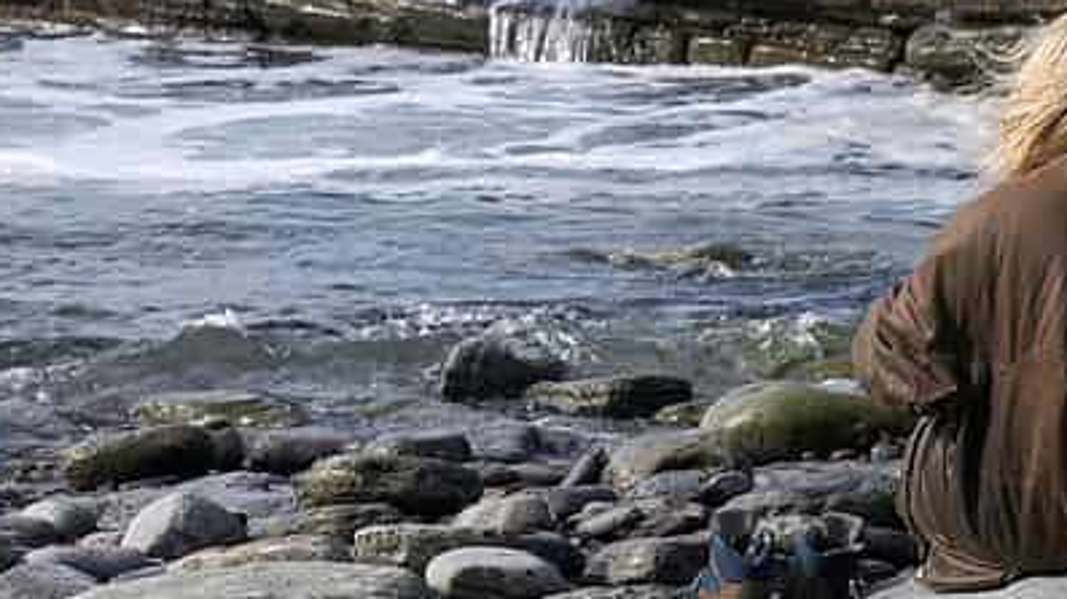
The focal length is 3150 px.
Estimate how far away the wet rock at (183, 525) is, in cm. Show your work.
Endpoints: (120, 547), (246, 516)
Real size: about 28.3 cm
Apparent size = sqrt((246 - 120)^2 + (547 - 516)^2) = 130 px
Distance = focal length * real size / apparent size = 3150 * 28.3 / 130 = 685.7 cm
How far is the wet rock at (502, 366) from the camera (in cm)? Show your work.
Endpoints: (437, 372), (567, 372)
Real size: about 37.4 cm
Apparent size = 567 - 437 = 130 px
Distance = focal length * real size / apparent size = 3150 * 37.4 / 130 = 906.2 cm
